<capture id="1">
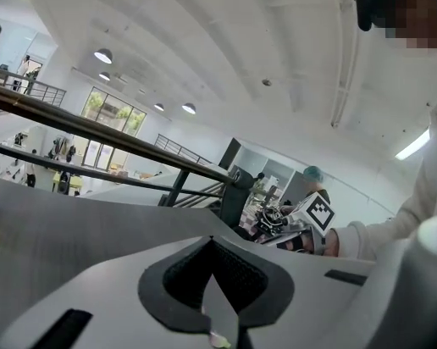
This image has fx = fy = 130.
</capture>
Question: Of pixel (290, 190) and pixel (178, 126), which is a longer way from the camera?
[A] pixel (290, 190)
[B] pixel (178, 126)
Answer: [B] pixel (178, 126)

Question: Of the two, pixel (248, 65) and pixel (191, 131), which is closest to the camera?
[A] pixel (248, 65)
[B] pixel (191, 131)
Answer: [A] pixel (248, 65)

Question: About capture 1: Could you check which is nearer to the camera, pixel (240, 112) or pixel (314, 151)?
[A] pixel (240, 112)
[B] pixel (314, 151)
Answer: [B] pixel (314, 151)

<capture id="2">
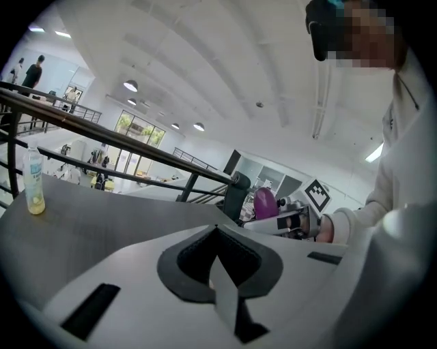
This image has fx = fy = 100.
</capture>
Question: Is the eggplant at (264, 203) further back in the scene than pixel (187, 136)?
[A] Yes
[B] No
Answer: [B] No

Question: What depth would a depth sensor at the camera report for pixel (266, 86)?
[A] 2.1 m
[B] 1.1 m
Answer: [A] 2.1 m

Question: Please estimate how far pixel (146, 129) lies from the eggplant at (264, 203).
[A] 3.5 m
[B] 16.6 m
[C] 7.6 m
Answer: [C] 7.6 m

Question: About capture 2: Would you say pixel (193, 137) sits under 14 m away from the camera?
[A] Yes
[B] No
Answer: [A] Yes

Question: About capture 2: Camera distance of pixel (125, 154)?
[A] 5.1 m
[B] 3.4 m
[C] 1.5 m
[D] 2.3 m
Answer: [A] 5.1 m

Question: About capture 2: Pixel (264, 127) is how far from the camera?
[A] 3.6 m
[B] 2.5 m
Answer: [A] 3.6 m

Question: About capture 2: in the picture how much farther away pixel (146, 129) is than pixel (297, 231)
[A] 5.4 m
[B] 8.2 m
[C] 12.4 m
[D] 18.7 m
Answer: [A] 5.4 m

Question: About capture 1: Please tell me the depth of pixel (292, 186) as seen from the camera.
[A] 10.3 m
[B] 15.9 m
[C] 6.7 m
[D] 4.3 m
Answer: [D] 4.3 m

